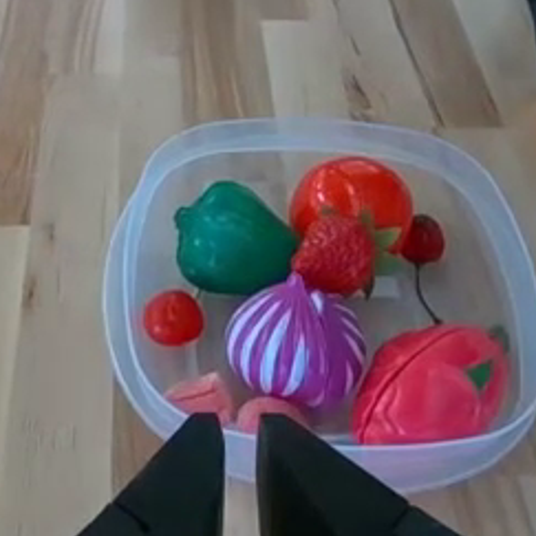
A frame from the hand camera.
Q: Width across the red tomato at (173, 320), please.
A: 2.6 centimeters
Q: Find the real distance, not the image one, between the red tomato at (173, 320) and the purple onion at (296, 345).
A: 6.2 centimeters
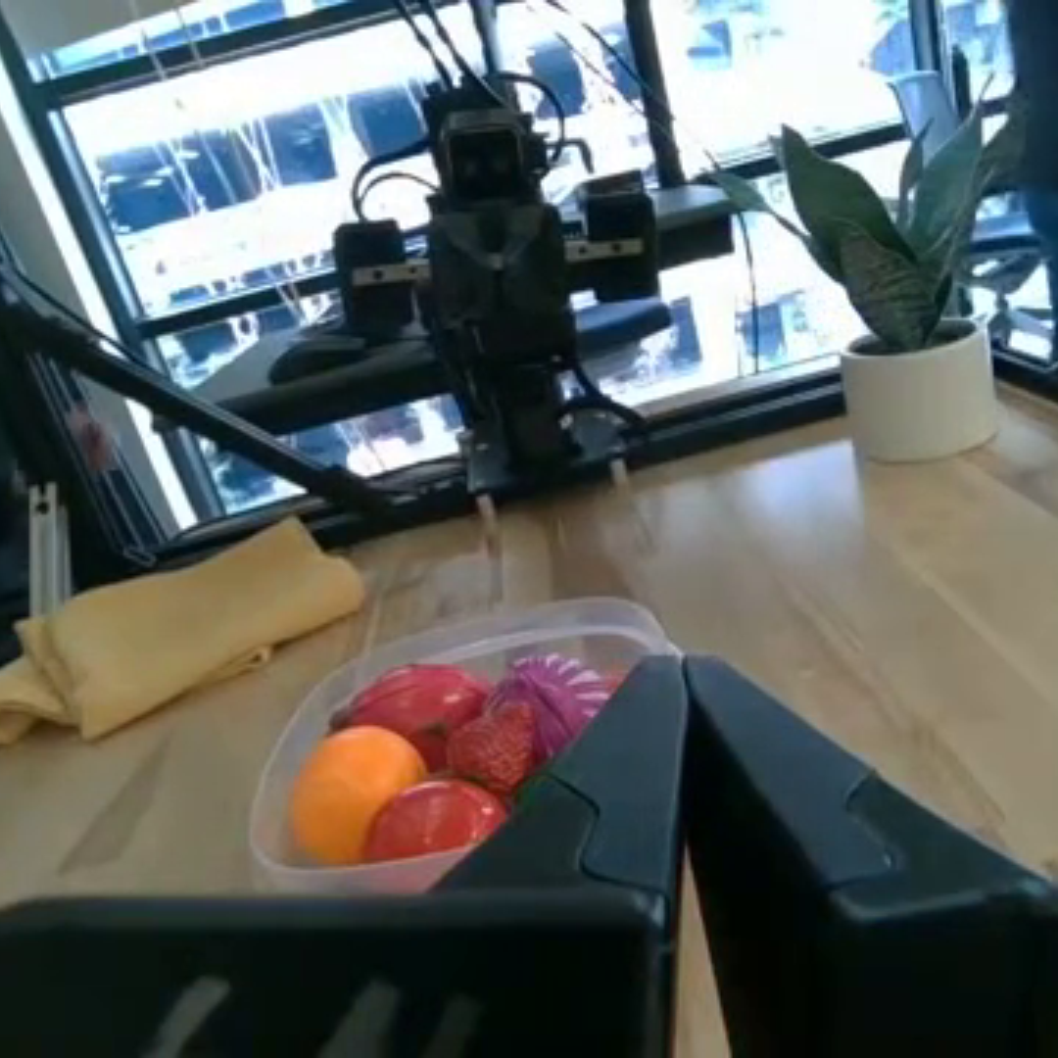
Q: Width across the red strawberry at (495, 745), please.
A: 3.4 centimeters
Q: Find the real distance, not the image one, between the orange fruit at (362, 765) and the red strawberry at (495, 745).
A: 5.1 centimeters
